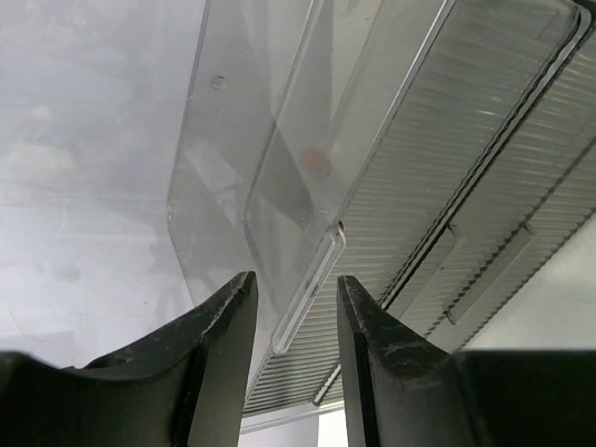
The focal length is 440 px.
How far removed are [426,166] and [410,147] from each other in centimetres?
1.2

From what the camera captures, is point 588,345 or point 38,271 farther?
point 38,271

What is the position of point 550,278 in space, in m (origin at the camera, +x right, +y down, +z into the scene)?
(0.143, 0.031, 0.240)

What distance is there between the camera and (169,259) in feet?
1.349

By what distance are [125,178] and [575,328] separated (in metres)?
0.353

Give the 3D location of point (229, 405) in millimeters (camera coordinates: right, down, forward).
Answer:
(-17, 47, 111)

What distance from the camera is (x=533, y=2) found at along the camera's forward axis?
0.124 metres

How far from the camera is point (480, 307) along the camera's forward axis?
0.242 metres

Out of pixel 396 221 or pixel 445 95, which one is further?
pixel 396 221

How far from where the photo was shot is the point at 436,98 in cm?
13.4

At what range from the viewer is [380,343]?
85 millimetres

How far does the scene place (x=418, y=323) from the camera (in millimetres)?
227

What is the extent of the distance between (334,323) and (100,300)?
0.265 m

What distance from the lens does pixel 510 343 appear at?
0.860ft

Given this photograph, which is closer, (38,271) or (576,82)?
(576,82)

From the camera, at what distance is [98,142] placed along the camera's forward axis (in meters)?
0.372

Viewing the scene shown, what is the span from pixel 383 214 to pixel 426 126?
0.036 m

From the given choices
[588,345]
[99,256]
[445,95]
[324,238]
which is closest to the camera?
[445,95]

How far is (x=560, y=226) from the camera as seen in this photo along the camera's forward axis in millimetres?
210

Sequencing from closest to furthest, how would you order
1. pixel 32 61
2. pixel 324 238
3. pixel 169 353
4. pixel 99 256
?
1. pixel 169 353
2. pixel 324 238
3. pixel 32 61
4. pixel 99 256

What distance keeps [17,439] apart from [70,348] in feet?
1.265

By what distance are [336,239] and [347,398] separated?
0.183 feet

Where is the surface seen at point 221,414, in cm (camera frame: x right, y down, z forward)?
(-1.8, 4.5, 10.2)
